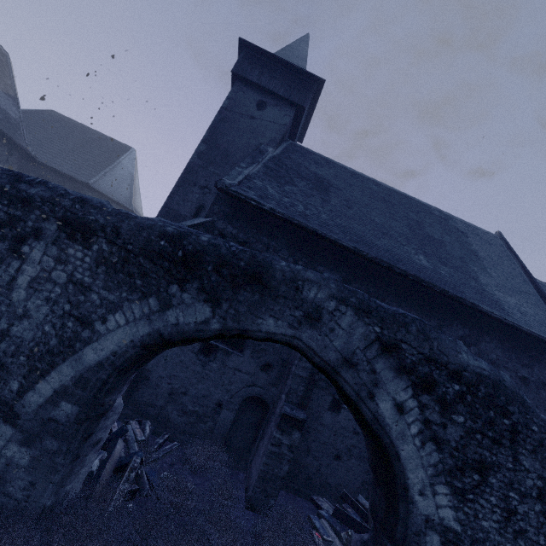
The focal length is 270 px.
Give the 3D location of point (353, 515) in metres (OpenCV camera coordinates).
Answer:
(2.06, 6.20, 6.97)

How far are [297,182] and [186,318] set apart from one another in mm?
8457

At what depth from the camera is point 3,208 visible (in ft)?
14.2

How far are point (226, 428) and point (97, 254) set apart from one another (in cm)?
592

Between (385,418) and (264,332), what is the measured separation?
6.94 feet

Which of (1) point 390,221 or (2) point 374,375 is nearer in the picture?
(2) point 374,375

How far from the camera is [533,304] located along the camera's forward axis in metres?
10.6

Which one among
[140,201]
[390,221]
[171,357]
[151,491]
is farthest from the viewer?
[140,201]

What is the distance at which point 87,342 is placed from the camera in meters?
3.99

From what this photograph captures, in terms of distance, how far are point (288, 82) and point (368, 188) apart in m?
6.24

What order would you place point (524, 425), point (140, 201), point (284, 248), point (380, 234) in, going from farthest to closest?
point (140, 201)
point (380, 234)
point (284, 248)
point (524, 425)

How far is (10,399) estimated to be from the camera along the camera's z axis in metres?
3.79

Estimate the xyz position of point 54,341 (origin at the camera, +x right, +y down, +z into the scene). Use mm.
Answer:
(-3180, 998, 3967)

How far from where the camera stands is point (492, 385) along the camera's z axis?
13.3 ft

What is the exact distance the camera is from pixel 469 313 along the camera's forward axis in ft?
30.2

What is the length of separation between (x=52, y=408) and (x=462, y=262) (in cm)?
1325

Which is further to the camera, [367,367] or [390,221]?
[390,221]

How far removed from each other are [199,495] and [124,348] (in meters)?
4.15

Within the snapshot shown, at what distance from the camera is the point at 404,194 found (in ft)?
47.7

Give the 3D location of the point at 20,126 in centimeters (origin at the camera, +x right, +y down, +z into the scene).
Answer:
(-1333, -771, 1438)

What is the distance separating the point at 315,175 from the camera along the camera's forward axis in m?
12.2

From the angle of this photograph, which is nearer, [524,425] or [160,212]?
[524,425]

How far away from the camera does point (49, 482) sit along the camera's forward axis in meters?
3.62
